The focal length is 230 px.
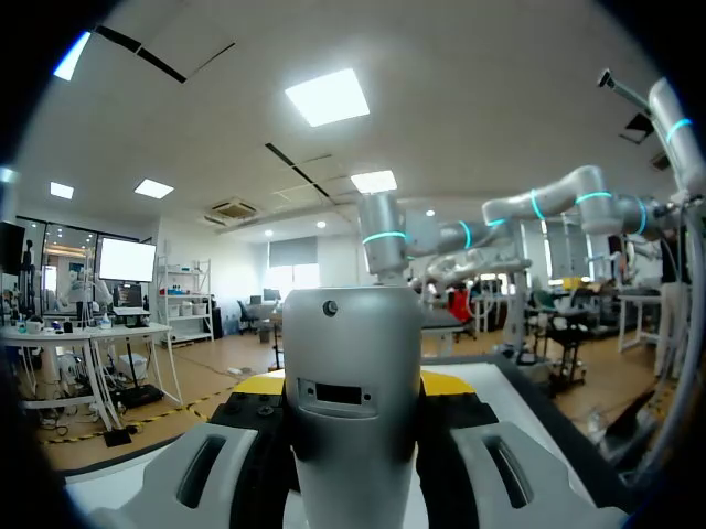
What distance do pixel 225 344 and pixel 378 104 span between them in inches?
183.21

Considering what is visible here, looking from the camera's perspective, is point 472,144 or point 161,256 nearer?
point 472,144

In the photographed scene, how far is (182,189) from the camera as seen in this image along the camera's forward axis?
2.69 metres

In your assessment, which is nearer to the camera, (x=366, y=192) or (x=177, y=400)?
(x=177, y=400)

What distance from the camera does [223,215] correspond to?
158.35 inches

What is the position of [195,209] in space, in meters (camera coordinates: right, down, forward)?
(-3.091, -1.198, 3.550)

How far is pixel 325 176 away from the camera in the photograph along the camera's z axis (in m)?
3.12

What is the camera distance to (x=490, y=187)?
3360mm

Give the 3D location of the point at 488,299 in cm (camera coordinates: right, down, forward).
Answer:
(263.4, 53.7, 421.6)

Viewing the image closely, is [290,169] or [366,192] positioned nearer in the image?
[290,169]

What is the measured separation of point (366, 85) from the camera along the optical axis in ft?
4.84

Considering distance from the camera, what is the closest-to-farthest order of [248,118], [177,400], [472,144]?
[177,400], [248,118], [472,144]

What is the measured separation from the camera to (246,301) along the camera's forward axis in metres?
5.67

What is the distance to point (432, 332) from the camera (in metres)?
1.53

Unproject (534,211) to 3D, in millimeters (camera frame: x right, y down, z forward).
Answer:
(528, -186, 538)

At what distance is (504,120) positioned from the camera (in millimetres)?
1695

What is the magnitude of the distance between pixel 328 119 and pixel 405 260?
77.36 inches

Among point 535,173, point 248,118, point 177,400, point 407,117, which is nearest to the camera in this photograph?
point 177,400

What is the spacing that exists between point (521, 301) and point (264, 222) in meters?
4.63

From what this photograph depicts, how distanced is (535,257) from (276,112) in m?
5.73

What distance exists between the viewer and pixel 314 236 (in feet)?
18.66

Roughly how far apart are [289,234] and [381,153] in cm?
350.4

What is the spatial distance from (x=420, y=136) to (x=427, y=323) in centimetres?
197.3
